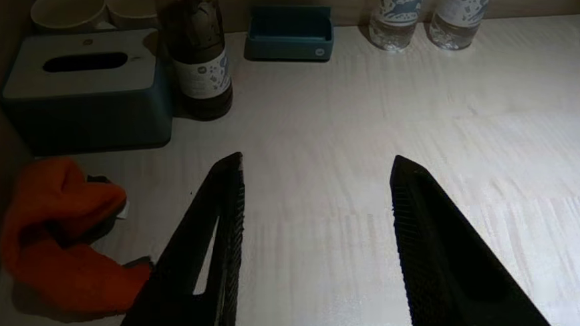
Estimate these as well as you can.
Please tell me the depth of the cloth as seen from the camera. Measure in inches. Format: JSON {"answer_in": 15.6}
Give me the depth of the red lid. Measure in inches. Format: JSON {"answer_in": null}
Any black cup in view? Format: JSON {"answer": false}
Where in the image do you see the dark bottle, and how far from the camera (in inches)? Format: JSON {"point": [193, 51], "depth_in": 18.0}
